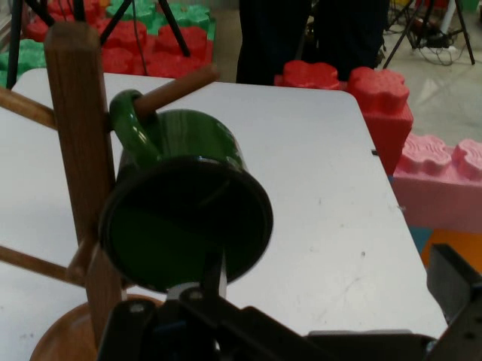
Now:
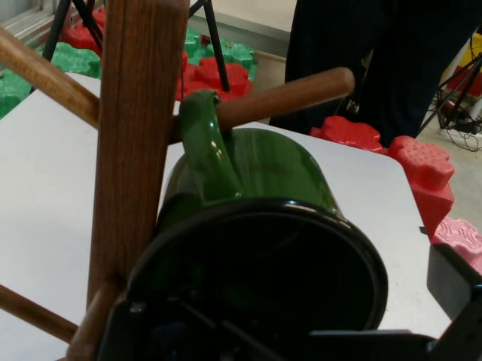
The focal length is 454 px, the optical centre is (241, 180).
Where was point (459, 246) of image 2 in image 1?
[427, 160]
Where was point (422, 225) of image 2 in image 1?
[374, 148]
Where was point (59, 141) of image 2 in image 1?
[42, 134]
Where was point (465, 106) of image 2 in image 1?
[435, 20]
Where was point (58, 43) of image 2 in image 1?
[21, 41]
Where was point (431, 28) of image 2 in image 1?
out of view
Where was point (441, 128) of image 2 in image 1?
[413, 48]
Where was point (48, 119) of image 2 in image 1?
hidden
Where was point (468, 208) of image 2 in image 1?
[446, 122]
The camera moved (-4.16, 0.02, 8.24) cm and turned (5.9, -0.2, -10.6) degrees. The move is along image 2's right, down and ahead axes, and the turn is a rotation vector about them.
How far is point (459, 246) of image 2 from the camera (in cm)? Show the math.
Match in image 1: (427, 160)
Lens distortion: small
Without the rotation = (427, 160) rotated by (-5.9, 0.2, 10.6) degrees = (426, 241)
Parallax in x = 426 - 459 = -33 px
Pixels from centre = 426 - 241 = 185 px
Depth = (focal length * move right - pixels from centre * move ahead) / parallax = (454 * (-4.16) - 185 * 8.24) / (-33) = (-1888.64 - 1524.4) / (-33) = -3413.04 / (-33) = 103.4 cm
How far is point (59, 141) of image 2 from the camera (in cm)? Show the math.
Match in image 1: (42, 134)
Lens distortion: small
Without the rotation = (42, 134) rotated by (-5.9, 0.2, 10.6) degrees = (53, 145)
Parallax in x = 53 - 59 = -6 px, too small to triangulate
Depth ~ 62.3 cm
